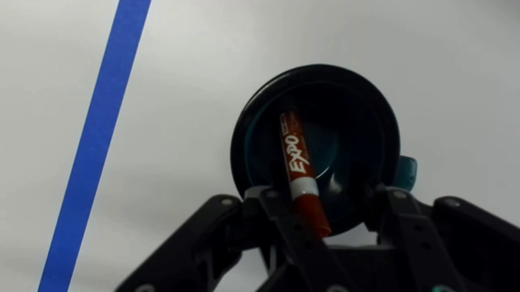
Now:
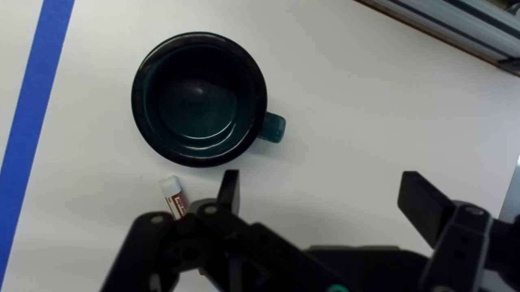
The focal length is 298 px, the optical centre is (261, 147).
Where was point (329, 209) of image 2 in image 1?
hidden
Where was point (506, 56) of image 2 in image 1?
out of view
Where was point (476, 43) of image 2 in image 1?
out of view
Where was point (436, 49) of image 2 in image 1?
out of view
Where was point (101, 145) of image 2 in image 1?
[172, 159]
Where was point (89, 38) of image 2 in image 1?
[167, 36]
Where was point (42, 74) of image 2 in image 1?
[115, 76]
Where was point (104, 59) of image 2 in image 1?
[181, 60]
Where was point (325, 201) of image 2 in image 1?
hidden
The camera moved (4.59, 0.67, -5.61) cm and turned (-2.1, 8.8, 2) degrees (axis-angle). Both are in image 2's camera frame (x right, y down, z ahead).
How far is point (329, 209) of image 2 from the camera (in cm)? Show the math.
In image 1: hidden, so can't triangulate
Depth by eye ≈ 37.5 cm
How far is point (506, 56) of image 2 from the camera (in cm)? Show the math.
In image 1: out of view, so can't triangulate
Depth by eye ≈ 38.8 cm
